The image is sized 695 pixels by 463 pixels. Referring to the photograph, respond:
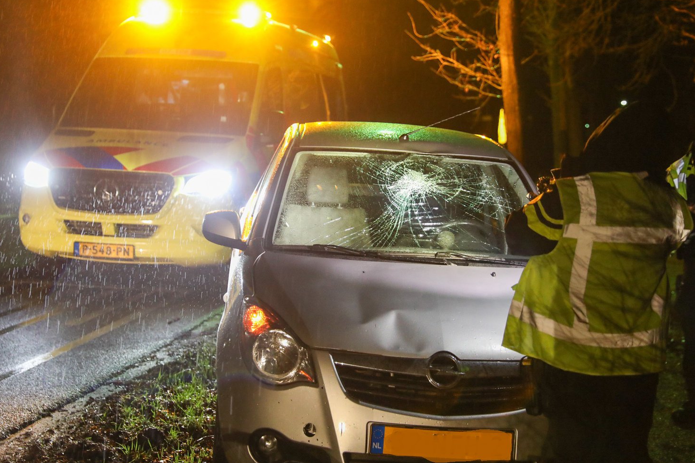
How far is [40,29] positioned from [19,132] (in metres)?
3.03

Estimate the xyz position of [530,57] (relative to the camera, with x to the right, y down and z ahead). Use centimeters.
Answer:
(306, -292, 1288)

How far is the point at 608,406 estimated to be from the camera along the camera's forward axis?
2487mm

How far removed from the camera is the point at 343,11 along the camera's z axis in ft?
93.2

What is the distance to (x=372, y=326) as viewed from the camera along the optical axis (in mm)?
2914

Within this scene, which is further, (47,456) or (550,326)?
(47,456)

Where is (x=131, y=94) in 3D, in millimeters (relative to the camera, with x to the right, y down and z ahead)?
(-2251, -1427, 8055)

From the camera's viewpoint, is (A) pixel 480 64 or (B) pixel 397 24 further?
(B) pixel 397 24

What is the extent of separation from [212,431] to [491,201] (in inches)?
74.5

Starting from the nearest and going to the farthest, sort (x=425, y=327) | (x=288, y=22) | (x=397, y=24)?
1. (x=425, y=327)
2. (x=288, y=22)
3. (x=397, y=24)

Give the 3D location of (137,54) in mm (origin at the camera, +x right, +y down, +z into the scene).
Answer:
(-2237, -1895, 8253)

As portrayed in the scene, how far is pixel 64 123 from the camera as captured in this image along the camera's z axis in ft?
25.2

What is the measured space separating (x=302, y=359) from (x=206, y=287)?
4.81 m

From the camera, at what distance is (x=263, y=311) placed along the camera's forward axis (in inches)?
119

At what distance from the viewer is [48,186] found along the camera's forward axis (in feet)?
22.9

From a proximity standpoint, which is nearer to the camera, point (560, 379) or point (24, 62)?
point (560, 379)

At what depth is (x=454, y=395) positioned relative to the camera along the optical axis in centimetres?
281

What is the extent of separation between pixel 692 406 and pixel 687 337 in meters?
0.38

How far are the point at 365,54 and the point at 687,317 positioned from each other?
27481 millimetres

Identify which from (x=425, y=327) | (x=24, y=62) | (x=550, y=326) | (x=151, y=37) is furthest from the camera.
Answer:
(x=24, y=62)

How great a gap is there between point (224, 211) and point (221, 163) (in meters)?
3.10

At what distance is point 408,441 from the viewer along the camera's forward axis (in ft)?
8.94

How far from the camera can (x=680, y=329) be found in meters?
6.34
